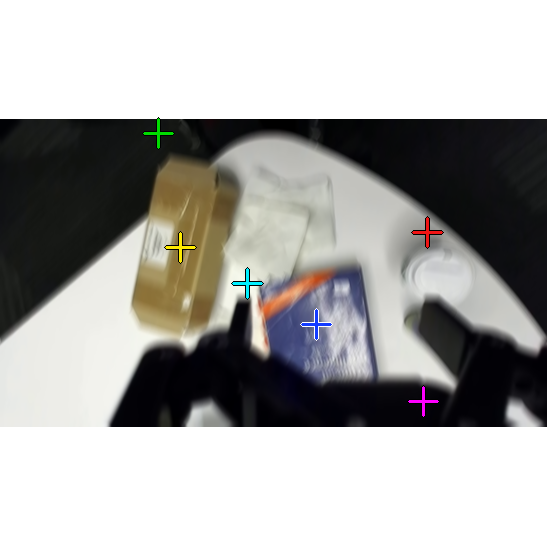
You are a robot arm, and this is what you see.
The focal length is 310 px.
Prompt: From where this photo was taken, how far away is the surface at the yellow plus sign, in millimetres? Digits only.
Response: 548

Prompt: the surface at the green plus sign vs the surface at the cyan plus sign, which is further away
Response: surface at the green plus sign

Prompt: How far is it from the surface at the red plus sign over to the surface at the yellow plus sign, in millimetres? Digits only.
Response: 441

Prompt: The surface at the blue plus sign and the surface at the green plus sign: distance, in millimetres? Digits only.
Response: 1237

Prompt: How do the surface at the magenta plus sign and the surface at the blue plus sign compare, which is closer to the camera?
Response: surface at the magenta plus sign

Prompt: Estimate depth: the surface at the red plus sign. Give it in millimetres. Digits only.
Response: 563

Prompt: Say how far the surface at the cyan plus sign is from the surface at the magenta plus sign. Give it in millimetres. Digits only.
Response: 525

